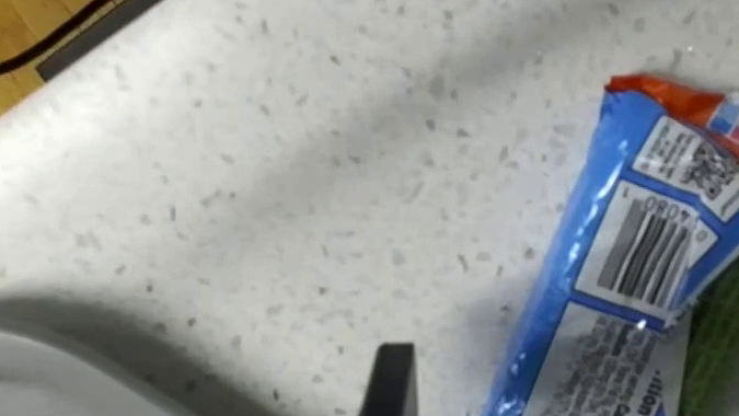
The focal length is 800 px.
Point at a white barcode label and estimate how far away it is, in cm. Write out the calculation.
Pixel: (651, 243)
Edges: (627, 307), (671, 200)
Span in the image = sqrt((671 - 627)^2 + (307 - 200)^2) = 116 px
True span: about 2.3 cm
Distance from the camera = focal length * true span / span in the image = 800 * 2.3 / 116 = 15.9 cm
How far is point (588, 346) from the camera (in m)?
0.162
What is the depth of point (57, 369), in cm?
17.2
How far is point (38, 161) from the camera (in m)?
0.177
